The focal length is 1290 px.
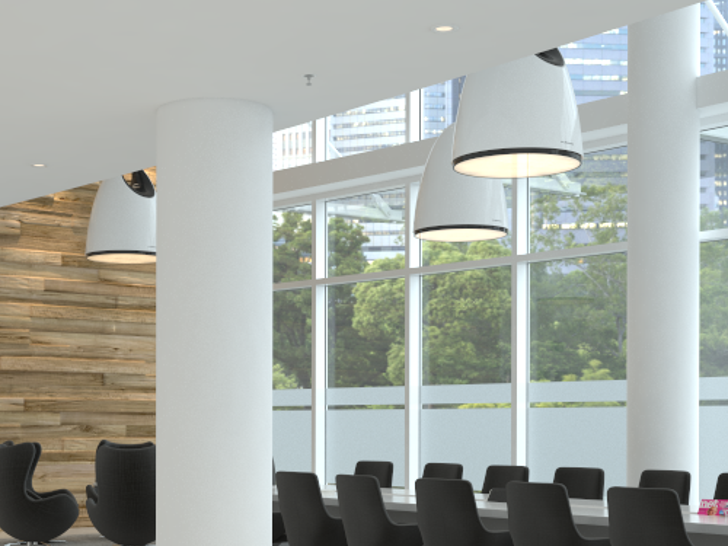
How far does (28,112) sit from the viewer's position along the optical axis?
7363mm

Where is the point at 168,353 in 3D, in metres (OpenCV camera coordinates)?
(-1.07, 0.44, 7.03)

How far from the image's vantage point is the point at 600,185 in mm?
14007

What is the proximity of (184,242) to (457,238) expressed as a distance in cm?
565

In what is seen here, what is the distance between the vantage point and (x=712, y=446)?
1274cm

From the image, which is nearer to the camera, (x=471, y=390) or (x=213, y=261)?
(x=213, y=261)

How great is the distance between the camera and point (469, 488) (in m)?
8.47

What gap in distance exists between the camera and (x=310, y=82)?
6835mm

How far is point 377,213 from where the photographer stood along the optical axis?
16264 mm

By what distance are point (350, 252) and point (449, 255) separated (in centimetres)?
162

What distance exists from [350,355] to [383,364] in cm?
58

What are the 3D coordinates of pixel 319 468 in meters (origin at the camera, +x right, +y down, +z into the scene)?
(-0.56, 2.50, 16.44)

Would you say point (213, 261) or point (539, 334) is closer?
point (213, 261)

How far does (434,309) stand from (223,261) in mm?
8644

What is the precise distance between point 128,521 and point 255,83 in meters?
6.24

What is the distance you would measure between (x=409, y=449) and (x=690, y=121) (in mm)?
5100

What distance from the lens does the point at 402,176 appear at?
51.7 feet

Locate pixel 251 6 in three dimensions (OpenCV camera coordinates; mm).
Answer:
(-483, -1118, 5615)

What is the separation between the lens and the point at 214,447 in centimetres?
689

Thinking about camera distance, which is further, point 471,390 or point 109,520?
point 471,390

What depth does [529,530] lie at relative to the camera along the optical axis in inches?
323

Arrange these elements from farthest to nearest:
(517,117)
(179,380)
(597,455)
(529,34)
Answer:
(597,455) → (517,117) → (179,380) → (529,34)

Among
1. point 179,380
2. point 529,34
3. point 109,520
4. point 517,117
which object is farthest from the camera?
point 109,520
